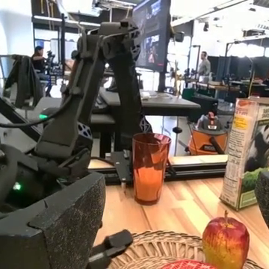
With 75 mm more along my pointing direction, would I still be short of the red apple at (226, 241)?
Yes
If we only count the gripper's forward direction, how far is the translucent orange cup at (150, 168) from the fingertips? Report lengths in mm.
Approx. 395 mm
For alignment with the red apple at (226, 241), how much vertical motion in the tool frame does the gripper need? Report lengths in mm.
Down by 218 mm
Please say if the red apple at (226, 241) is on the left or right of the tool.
Right
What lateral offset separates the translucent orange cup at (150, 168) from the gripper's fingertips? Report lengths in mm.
Left by 38 mm
